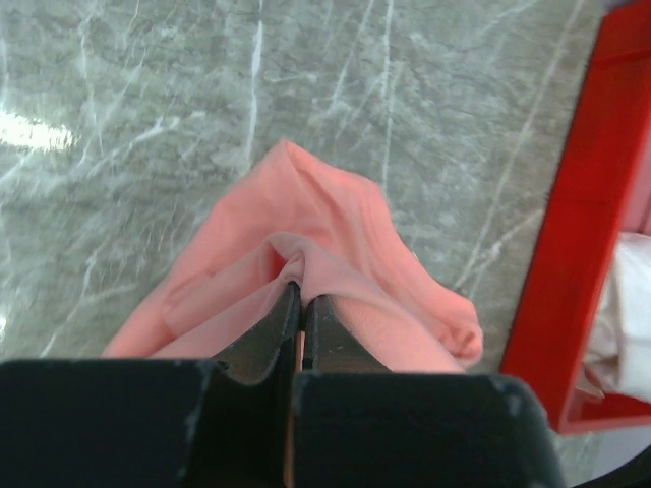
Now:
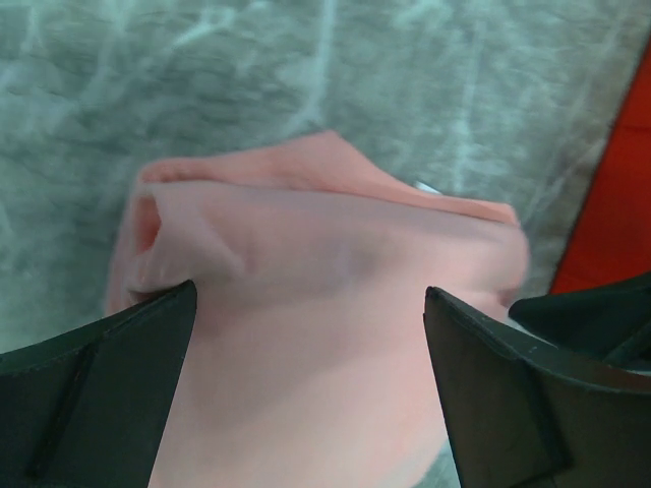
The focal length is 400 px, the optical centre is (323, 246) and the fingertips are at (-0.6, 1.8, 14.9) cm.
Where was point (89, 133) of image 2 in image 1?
[72, 197]
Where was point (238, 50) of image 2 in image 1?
[182, 143]
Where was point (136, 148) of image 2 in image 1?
[104, 207]
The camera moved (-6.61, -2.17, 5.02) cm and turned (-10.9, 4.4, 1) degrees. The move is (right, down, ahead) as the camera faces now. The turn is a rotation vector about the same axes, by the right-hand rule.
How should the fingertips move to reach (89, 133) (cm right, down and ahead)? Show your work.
Match in image 1: (72, 197)
Lens distortion: small
Corrected for the turn = (72, 197) rotated by (10.9, -4.4, -1) degrees = (13, 117)
Shift in x = 13 - 89 = -76 px
Pixels from centre = 13 - 323 = -310 px
Depth = (focal length · move right - pixels from centre · move ahead) / shift = (400 · (-6.61) - (-310) · 5.02) / (-76) = (-2644 - (-1556.2)) / (-76) = -1087.8 / (-76) = 14.3 cm
Right of the camera ≈ -8.6 cm
Down from the camera ≈ -4.1 cm
From the fingertips = (right, down, depth) - fingertips = (-8.6, -4.1, 14.3) - (-0.6, 1.8, 14.9) = (-8.0, -5.9, -0.6) cm
Would closing now pinch that exact spot? no
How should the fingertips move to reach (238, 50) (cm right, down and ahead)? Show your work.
Match in image 1: (182, 143)
Lens distortion: small
Corrected for the turn = (182, 143) rotated by (10.9, -4.4, -1) degrees = (132, 55)
Shift in x = 132 - 238 = -106 px
Pixels from centre = 132 - 323 = -191 px
Depth = (focal length · move right - pixels from centre · move ahead) / shift = (400 · (-6.61) - (-191) · 5.02) / (-106) = (-2644 - (-958.82)) / (-106) = -1685.18 / (-106) = 15.9 cm
Right of the camera = (x - centre x) · depth / focal length = (238 - 323) · 15.9 / 400 = -3.4 cm
Down from the camera = (y - centre y) · depth / focal length = (50 - 246) · 15.9 / 400 = -7.8 cm
From the fingertips = (right, down, depth) - fingertips = (-3.4, -7.8, 15.9) - (-0.6, 1.8, 14.9) = (-2.8, -9.6, 1.0) cm
Would closing now pinch that exact spot? no
